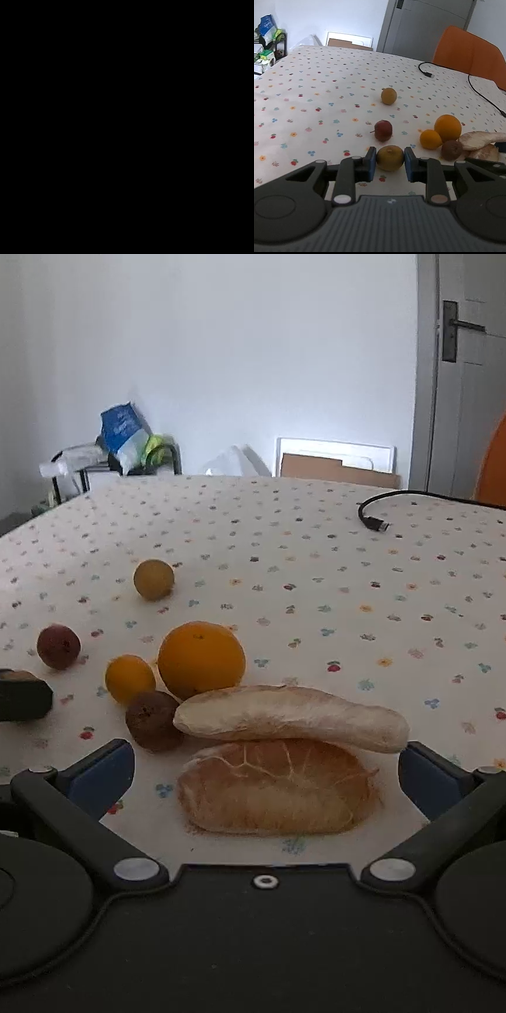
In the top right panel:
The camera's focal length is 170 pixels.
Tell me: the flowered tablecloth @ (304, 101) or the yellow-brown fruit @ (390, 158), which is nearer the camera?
The yellow-brown fruit.
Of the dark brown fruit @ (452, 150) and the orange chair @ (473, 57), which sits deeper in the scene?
The orange chair.
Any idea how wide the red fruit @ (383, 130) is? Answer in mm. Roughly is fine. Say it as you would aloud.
Twenty-one millimetres.
